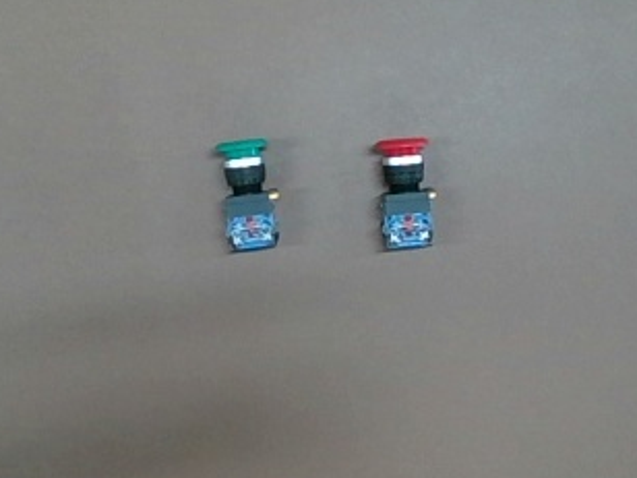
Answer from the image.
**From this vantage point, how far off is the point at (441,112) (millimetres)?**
It's roughly 597 millimetres from the lens.

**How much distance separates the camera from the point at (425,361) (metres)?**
Roughly 0.612 metres from the viewpoint.

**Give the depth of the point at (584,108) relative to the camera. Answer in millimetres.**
The depth is 596 millimetres.

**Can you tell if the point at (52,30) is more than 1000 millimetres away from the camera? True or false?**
False.

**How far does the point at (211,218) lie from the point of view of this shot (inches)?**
I'd estimate 23.8 inches.

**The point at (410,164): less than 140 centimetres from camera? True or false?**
True.

